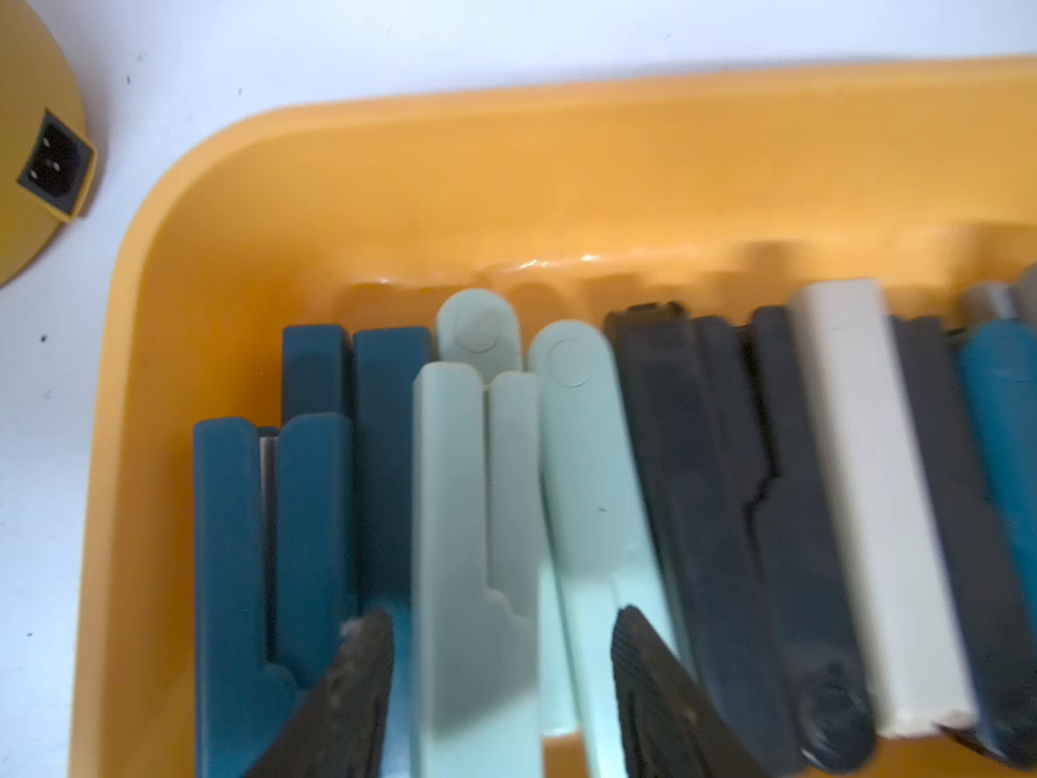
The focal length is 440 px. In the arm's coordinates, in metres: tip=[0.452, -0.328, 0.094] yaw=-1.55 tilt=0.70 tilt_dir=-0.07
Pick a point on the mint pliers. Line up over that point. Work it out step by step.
Mint pliers: pixel (472, 539)
Spot straight below the gripper: (494, 602)
Gap right in the image ≈ -0.006 m
Gap up in the image ≈ 0.015 m
Image right, in the arm's axes = (cos(yaw), sin(yaw)) = (cos(-1.55), sin(-1.55)) = (0.021, -1.000)
Image up, in the arm's axes = (-sin(yaw), cos(yaw)) = (1.000, 0.021)
Move = gap right * image right + gap up * image up = -0.006 * (0.021, -1.000) + 0.015 * (1.000, 0.021) = (0.015, 0.006) m
New position = tip + move = (0.452, -0.328) + (0.015, 0.006) = (0.467, -0.322) m
Distance to move = sqrt(0.015^2 + 0.006^2) = 0.016 m
Lined up before moving (within 0.02 m)? 0.016 < 0.02, so yes
